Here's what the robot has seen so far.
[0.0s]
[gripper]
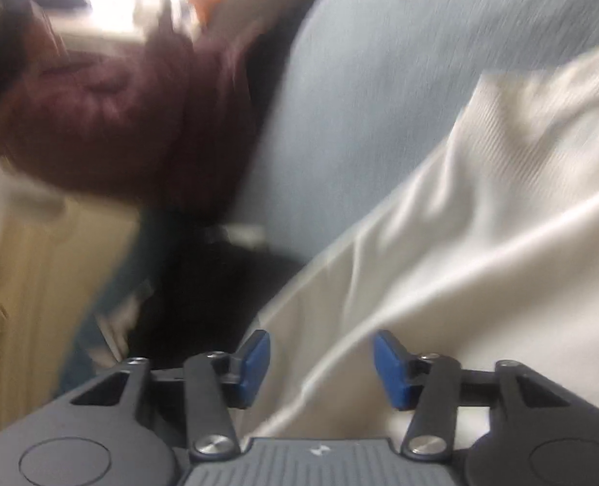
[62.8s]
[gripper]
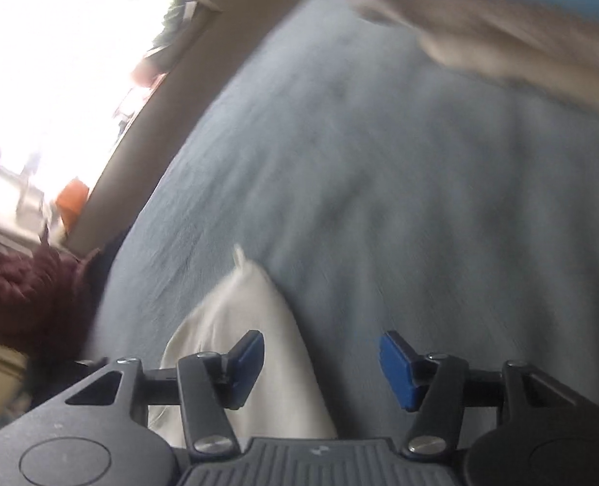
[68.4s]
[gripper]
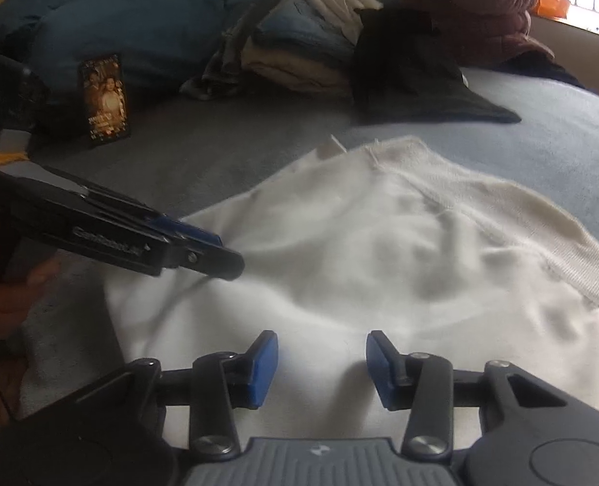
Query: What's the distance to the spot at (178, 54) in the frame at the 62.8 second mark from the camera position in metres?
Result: From where the picture was taken, the spot at (178, 54) in the frame at the 62.8 second mark is about 1.417m away.
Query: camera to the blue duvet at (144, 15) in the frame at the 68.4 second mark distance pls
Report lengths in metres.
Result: Seen from the camera, the blue duvet at (144, 15) in the frame at the 68.4 second mark lies at a depth of 0.567m.
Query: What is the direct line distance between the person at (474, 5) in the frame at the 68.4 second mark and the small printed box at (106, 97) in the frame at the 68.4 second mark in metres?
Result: The person at (474, 5) in the frame at the 68.4 second mark and the small printed box at (106, 97) in the frame at the 68.4 second mark are 0.771m apart.
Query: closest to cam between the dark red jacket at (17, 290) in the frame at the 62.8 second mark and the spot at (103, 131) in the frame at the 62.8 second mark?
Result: Out of the dark red jacket at (17, 290) in the frame at the 62.8 second mark and the spot at (103, 131) in the frame at the 62.8 second mark, closest to the camera is the dark red jacket at (17, 290) in the frame at the 62.8 second mark.
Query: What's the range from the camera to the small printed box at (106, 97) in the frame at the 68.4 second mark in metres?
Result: From the lens, the small printed box at (106, 97) in the frame at the 68.4 second mark is about 0.518m away.
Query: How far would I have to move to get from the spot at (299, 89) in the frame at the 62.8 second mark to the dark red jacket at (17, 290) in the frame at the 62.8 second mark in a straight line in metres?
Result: The 3D distance between the spot at (299, 89) in the frame at the 62.8 second mark and the dark red jacket at (17, 290) in the frame at the 62.8 second mark comes to 0.943m.
